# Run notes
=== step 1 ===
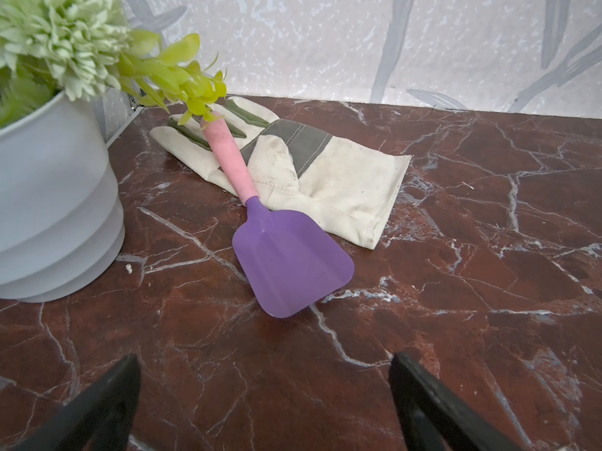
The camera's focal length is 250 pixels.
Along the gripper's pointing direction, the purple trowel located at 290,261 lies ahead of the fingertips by 3.6 inches.
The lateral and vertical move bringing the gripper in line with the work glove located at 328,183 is 2.5 inches to the right and 0.4 inches up.
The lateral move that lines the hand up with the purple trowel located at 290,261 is 0.8 inches to the right.
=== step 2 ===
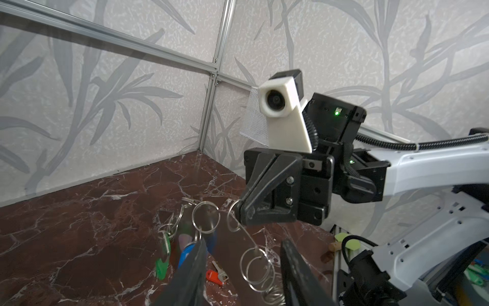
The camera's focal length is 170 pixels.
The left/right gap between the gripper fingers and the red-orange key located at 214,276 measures 2.5 inches to the left.
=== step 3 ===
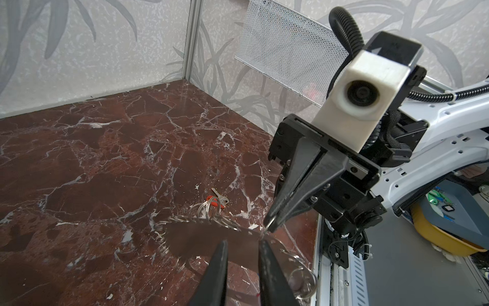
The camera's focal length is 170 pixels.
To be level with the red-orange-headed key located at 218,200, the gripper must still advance 10.2 inches.
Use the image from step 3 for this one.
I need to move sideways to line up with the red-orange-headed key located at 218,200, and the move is 2.2 inches to the left.
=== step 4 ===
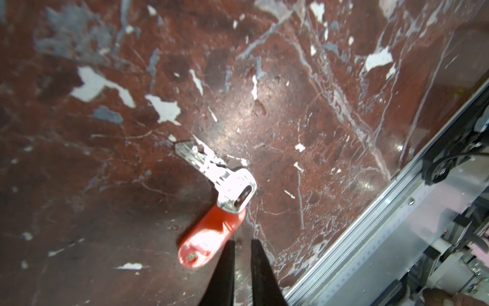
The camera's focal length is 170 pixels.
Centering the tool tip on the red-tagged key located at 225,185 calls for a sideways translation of 0.4 inches to the left.
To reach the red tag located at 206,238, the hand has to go left.
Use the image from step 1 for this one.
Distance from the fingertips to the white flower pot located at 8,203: 5.2 inches.
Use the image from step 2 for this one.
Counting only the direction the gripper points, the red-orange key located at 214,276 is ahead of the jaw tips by 6.7 inches.
